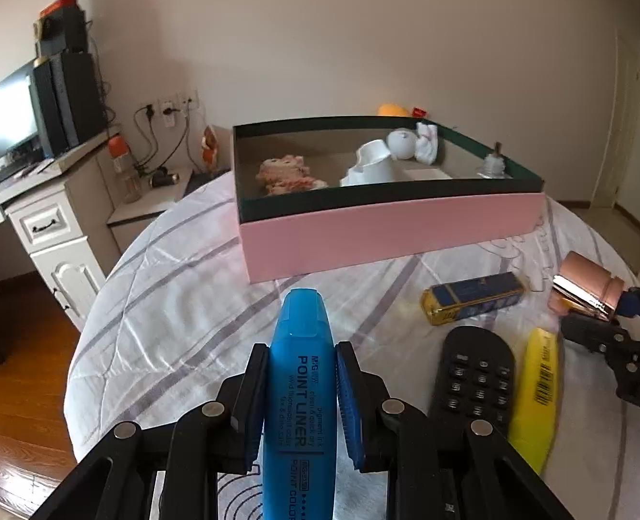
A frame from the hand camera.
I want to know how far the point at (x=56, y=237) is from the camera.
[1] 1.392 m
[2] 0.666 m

[2]

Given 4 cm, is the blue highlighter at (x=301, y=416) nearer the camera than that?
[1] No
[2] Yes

[1]

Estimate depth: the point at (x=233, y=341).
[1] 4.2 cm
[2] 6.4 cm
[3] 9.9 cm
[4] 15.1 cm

[4]

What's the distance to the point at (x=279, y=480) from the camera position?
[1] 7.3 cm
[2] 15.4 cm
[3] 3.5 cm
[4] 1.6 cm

[1]

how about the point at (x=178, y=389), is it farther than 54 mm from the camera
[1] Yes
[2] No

[1]

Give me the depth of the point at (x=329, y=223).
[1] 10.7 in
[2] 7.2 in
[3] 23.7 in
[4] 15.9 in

[2]

